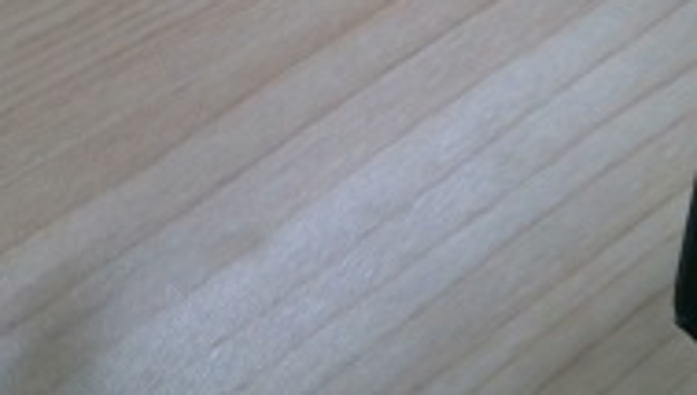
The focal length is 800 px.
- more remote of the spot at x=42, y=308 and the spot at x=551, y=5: The spot at x=551, y=5
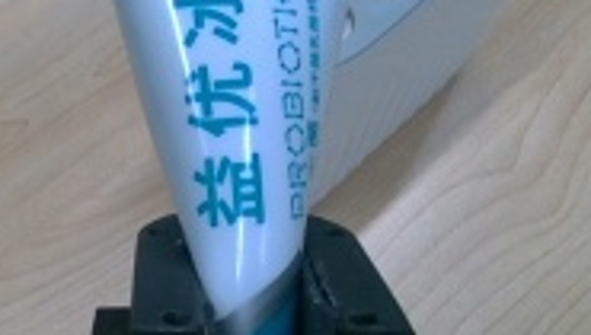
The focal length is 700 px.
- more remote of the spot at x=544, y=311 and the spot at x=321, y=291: The spot at x=544, y=311
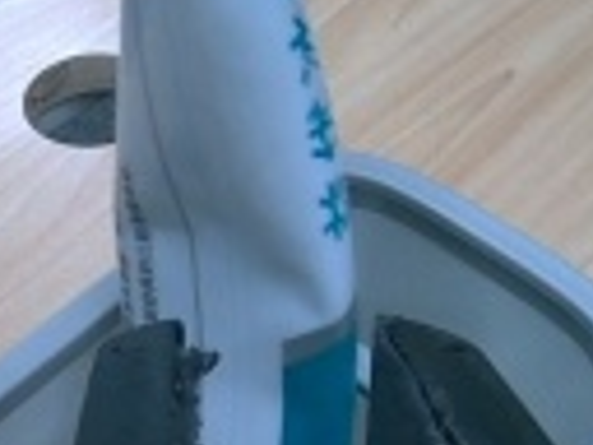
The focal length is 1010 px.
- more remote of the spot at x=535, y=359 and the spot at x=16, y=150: The spot at x=16, y=150
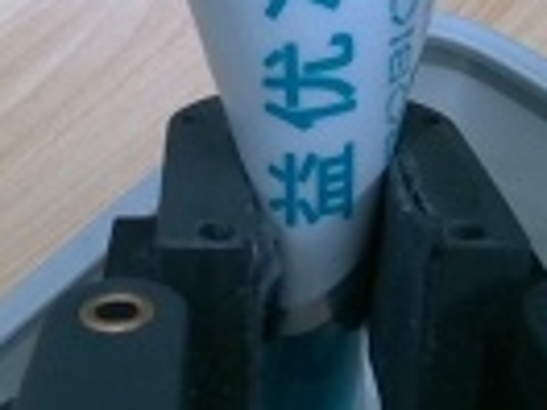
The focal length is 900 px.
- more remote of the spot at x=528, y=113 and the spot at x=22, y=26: The spot at x=22, y=26
